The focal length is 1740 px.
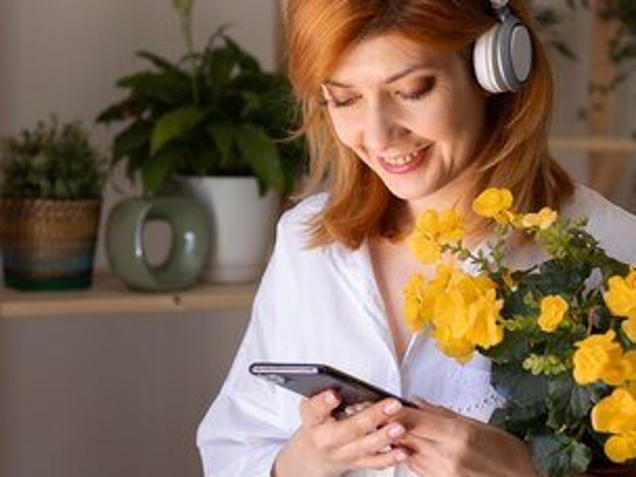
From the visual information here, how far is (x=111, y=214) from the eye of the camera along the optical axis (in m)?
2.43

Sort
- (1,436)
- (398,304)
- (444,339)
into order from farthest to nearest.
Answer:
(1,436) > (398,304) > (444,339)

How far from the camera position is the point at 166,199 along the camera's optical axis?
2.40m

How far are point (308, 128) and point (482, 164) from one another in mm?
193

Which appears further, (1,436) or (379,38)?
(1,436)

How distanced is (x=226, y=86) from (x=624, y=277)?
110 centimetres

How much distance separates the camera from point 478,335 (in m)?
1.37

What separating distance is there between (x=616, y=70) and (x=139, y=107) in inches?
48.1

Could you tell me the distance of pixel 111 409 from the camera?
115 inches

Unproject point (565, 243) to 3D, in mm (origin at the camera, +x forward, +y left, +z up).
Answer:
(1426, -204, -4)

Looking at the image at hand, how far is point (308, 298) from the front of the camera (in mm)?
1680

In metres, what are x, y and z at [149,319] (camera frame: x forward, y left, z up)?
(2.93, 0.28, -0.13)

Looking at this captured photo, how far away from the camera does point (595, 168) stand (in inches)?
131

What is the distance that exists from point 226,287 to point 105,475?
613 millimetres

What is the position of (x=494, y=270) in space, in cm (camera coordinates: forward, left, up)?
(151, -15, -3)

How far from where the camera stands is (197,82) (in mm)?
2402

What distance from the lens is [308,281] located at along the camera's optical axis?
5.53 ft

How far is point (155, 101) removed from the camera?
2428 mm

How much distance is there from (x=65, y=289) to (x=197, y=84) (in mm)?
335

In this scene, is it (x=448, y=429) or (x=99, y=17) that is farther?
(x=99, y=17)

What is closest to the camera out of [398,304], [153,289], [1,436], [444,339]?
[444,339]

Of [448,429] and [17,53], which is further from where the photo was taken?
[17,53]

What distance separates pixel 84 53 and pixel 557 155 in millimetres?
991
